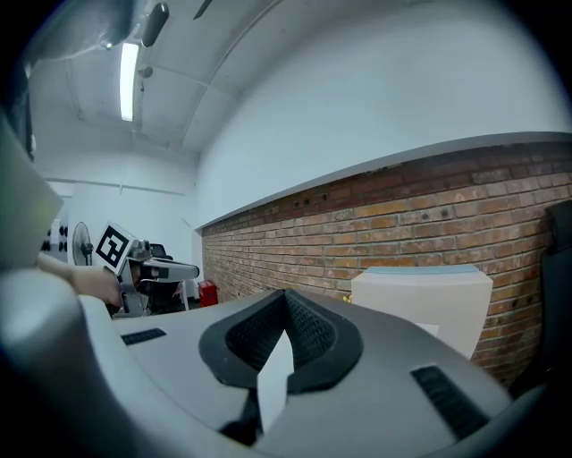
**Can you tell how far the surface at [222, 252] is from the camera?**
5.2 ft

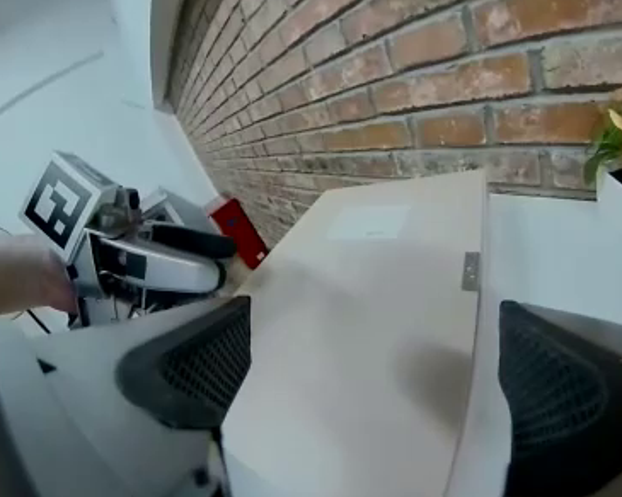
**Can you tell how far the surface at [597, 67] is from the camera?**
0.3 ft

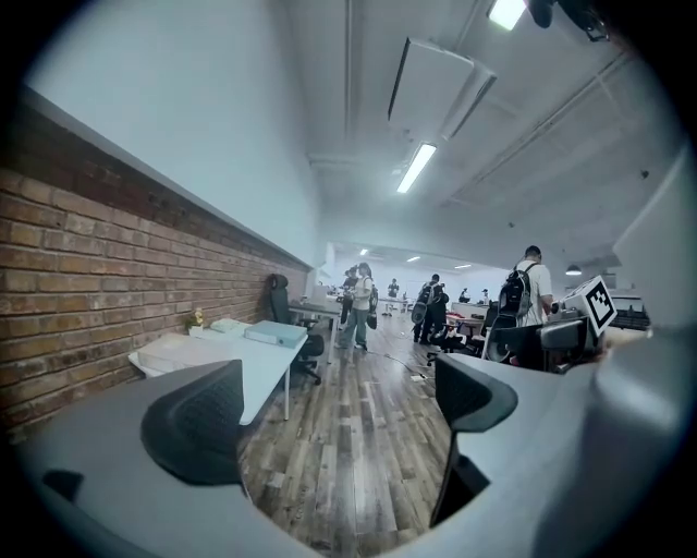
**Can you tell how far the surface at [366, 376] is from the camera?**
6.2 ft

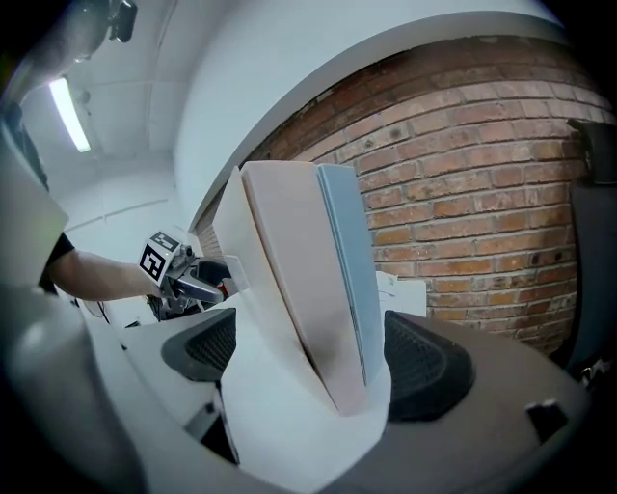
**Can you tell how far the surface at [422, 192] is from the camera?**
1.1 ft

